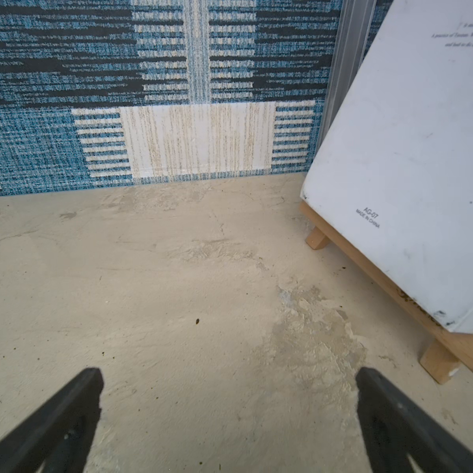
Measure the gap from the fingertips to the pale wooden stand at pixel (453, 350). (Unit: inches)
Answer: approximately 6.7 inches
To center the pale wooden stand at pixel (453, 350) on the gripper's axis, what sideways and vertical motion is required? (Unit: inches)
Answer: 5.8 inches right and 2.2 inches down
